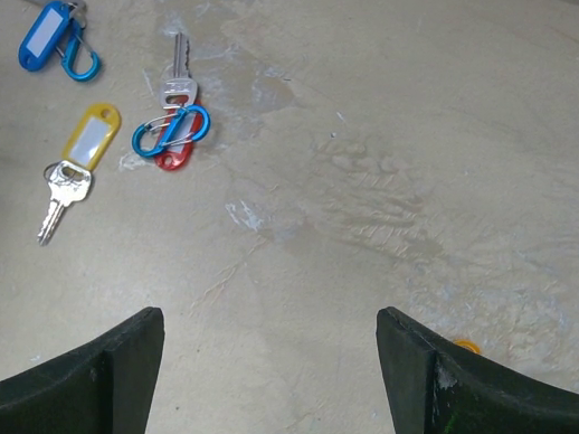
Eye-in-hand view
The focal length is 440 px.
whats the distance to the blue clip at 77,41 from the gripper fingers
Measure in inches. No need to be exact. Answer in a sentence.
The blue clip at 77,41 sits 10 in from the gripper's fingertips.
